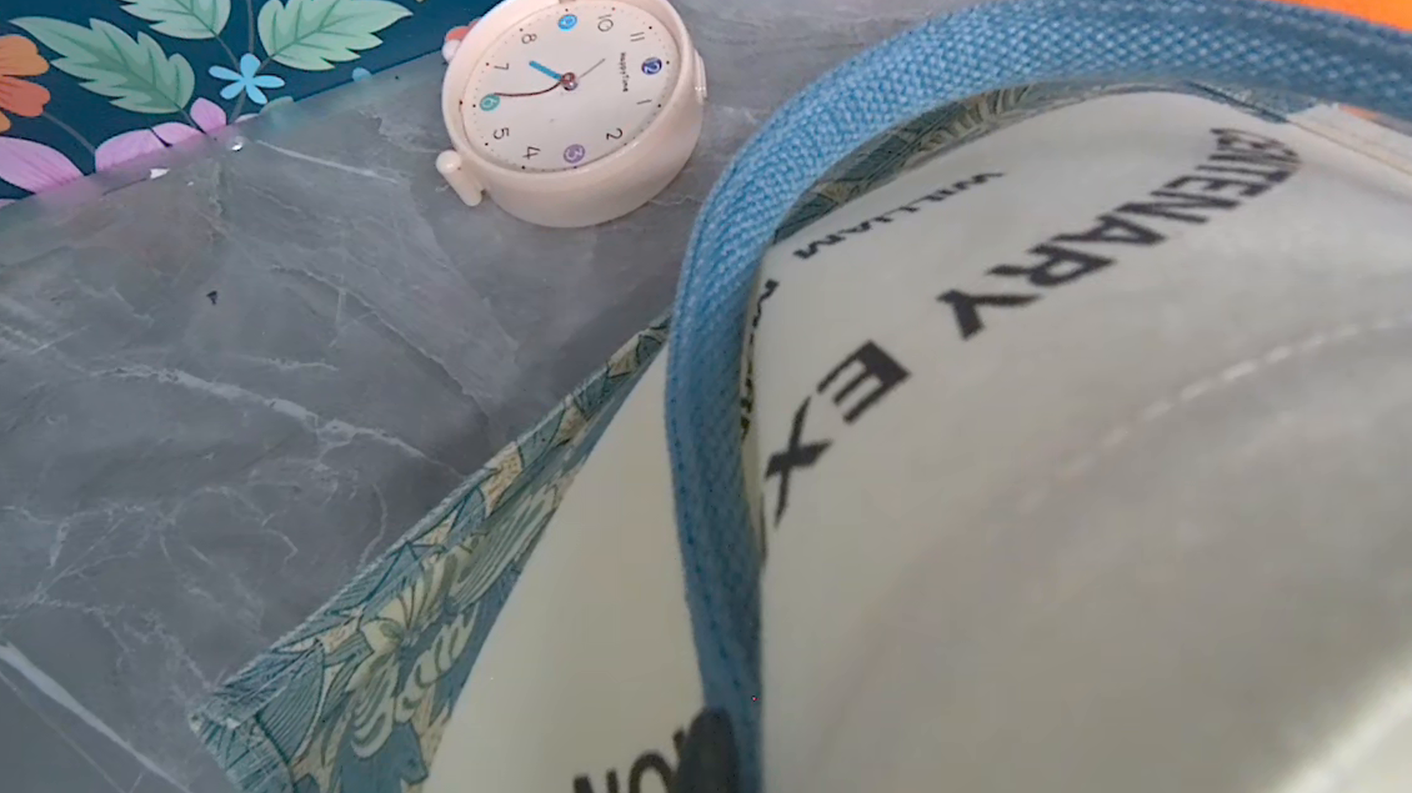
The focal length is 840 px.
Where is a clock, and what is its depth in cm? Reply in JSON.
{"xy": [575, 78], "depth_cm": 41.7}
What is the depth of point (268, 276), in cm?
42.6
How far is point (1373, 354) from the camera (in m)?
0.072
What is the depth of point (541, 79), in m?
0.420
